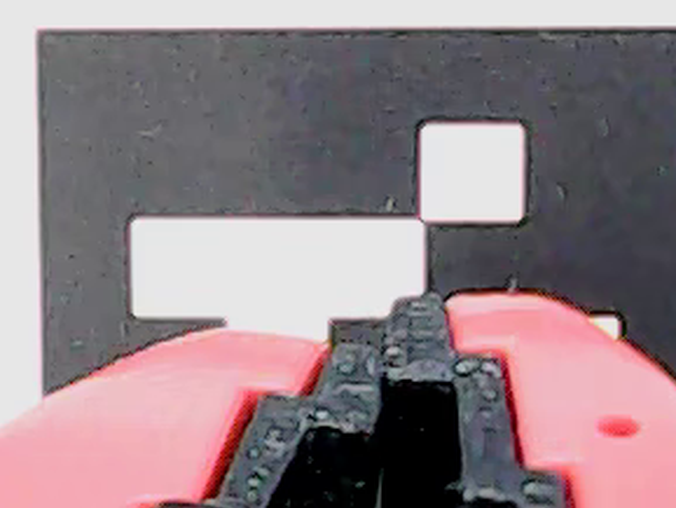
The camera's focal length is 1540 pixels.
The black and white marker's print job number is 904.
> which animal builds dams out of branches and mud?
the beaver
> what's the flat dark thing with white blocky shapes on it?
It looks like a printed fiducial marker, like an ArUco tag.
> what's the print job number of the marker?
904
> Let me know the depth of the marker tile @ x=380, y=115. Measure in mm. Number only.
153
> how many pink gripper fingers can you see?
two
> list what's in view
black and white marker, pink gripper fingers with black textured pads, white background
